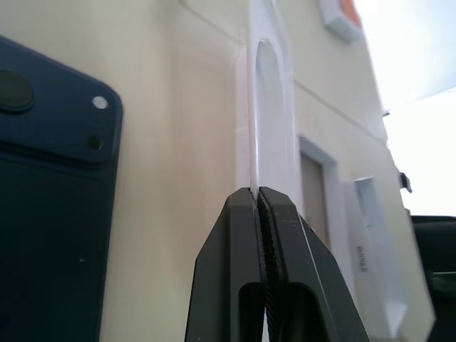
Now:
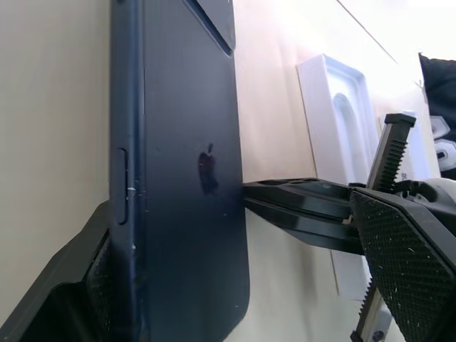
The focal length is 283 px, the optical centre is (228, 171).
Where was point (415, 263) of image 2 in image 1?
on the gripper
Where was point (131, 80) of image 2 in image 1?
out of view
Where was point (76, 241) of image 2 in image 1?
on the gripper
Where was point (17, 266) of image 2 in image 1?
out of view
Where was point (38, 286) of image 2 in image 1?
on the gripper
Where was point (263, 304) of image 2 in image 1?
out of view
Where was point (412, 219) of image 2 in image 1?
on the gripper
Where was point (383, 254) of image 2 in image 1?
on the gripper
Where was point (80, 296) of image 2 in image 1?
on the gripper
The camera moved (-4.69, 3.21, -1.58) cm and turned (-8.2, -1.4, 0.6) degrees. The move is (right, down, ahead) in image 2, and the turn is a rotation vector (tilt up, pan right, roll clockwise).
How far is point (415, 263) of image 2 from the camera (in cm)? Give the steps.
Same point in image 1: it moves with the camera, so can't triangulate
Depth ≈ 6.5 cm
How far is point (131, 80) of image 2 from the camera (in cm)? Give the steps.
Same point in image 1: out of view, so can't triangulate
Depth ≈ 6.8 cm
